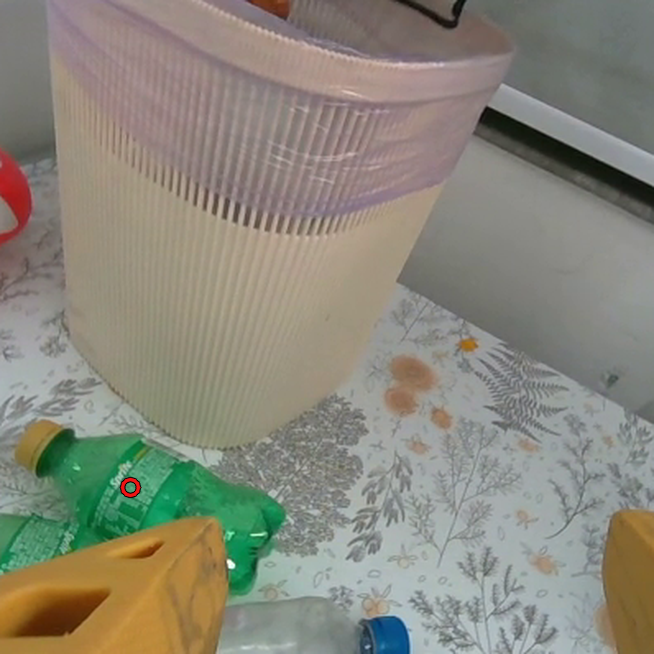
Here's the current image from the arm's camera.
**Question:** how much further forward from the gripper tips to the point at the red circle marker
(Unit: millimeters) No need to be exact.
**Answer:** 209 mm.

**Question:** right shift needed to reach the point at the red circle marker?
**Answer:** No.

